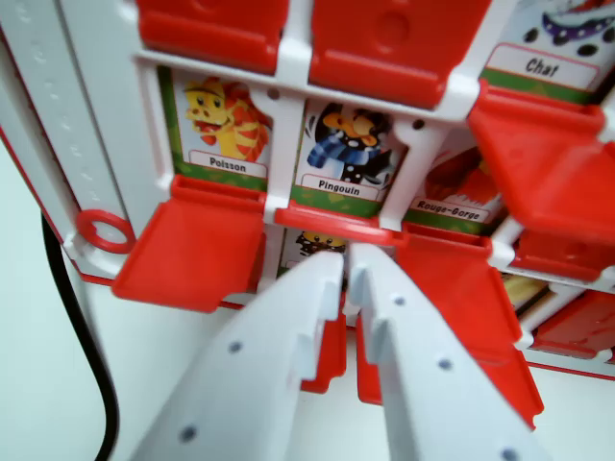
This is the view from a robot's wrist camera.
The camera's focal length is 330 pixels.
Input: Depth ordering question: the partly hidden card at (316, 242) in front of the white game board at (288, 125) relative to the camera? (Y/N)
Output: N
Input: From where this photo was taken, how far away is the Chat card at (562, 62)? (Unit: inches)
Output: 2.4 inches
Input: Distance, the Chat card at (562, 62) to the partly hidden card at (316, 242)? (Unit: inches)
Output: 2.9 inches
